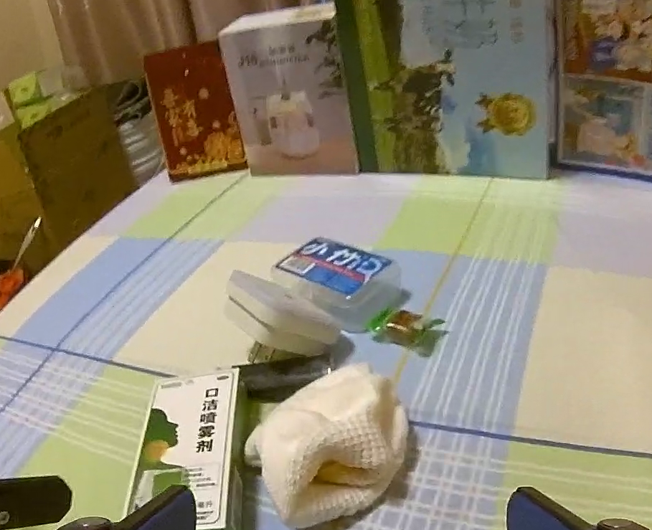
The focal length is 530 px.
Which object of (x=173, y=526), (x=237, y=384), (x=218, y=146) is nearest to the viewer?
(x=173, y=526)

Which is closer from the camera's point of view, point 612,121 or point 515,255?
point 515,255

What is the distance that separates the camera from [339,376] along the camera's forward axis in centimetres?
29.5

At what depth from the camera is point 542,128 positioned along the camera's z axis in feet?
1.591

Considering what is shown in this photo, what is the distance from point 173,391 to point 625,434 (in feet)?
0.847

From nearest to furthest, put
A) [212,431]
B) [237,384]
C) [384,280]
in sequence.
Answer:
1. [212,431]
2. [237,384]
3. [384,280]

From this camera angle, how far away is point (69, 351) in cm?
40.2

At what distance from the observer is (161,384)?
30.7 cm

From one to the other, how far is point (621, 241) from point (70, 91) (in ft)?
4.566

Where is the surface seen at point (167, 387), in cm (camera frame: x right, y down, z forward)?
(-9.5, 7.0, 30.4)

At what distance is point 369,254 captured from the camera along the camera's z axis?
38.3cm

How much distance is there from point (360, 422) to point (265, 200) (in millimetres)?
368

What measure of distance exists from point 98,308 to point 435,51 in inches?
15.26

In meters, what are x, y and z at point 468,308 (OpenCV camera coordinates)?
(0.098, 0.028, 0.361)

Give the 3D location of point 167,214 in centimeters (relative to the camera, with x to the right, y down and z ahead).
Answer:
(-17.7, -6.1, 58.8)

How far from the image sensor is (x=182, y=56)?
22.72 inches

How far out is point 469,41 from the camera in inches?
18.21

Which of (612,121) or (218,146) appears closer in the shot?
(612,121)

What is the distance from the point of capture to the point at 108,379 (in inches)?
14.33

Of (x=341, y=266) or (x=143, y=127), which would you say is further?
(x=143, y=127)

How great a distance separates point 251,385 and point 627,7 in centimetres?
47.3

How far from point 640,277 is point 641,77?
0.740ft

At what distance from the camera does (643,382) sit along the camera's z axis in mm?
275
